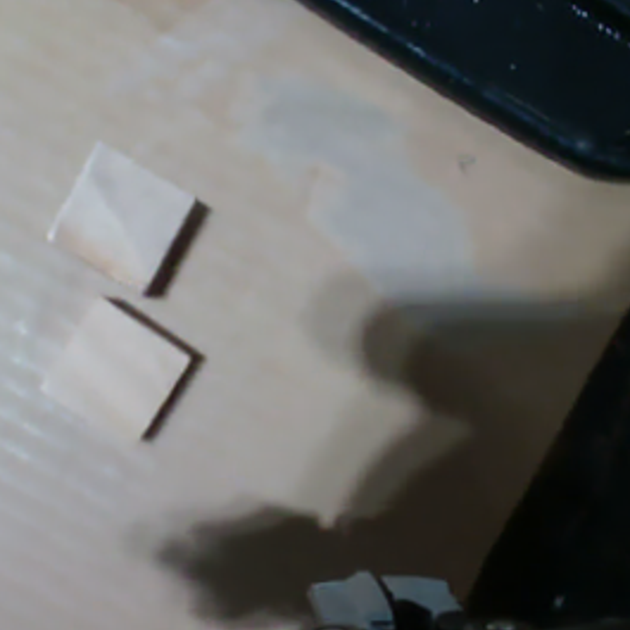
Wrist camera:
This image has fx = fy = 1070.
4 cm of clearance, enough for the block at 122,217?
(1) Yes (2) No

(1) Yes

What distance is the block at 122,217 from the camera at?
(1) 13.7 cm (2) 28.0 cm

(2) 28.0 cm

